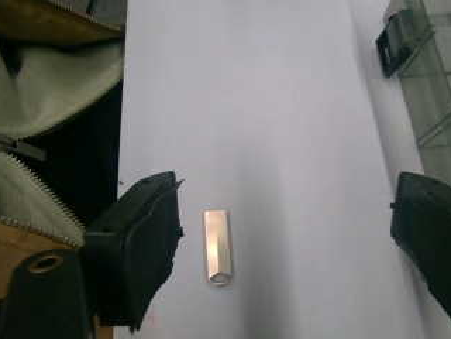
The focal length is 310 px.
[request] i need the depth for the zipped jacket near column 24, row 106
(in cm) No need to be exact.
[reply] 22 cm from the camera.
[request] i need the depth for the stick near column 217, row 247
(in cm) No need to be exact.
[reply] 16 cm from the camera.
